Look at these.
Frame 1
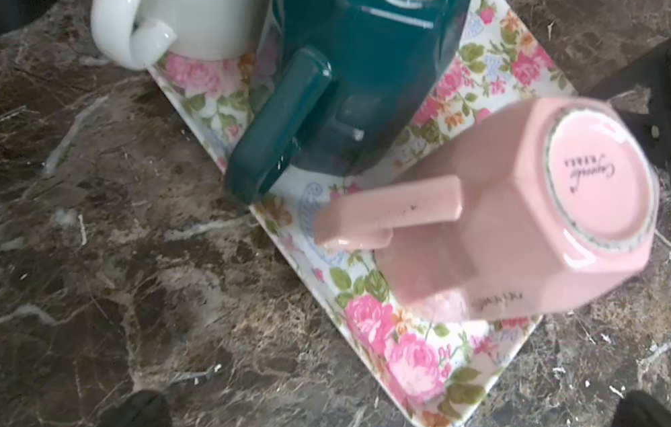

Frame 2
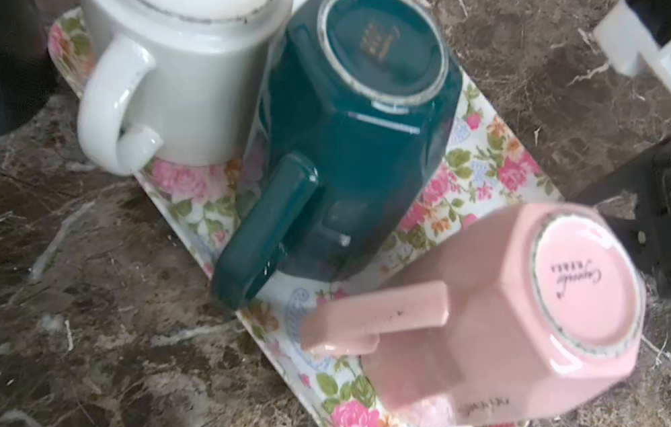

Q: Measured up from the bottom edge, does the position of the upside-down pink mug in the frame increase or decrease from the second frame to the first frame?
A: Increase
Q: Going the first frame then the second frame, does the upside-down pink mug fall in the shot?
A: Yes
